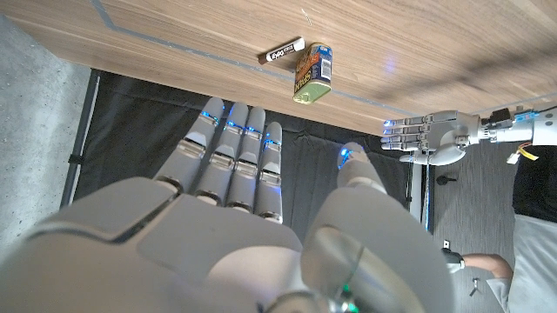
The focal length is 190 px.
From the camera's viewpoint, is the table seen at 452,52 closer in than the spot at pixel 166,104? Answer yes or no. yes
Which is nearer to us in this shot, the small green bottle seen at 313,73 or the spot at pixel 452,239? small green bottle seen at 313,73
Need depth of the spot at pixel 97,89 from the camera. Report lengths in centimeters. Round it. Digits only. 61
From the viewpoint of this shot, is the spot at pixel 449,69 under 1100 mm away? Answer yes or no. yes
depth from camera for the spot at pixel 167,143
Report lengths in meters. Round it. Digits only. 0.67
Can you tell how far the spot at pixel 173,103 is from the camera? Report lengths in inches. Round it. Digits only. 27
